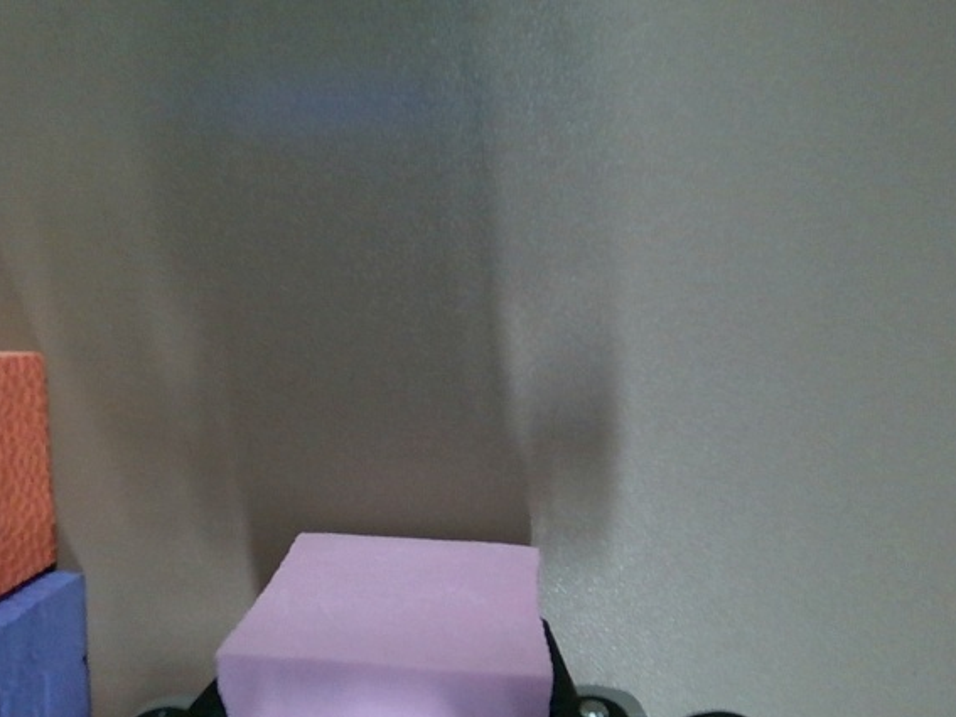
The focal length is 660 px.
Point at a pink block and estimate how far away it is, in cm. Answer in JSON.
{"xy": [383, 675], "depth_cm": 11.1}
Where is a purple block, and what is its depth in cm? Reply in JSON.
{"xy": [9, 667], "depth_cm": 15.2}
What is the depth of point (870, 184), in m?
0.16
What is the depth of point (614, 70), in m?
0.16
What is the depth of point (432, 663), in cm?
11.2
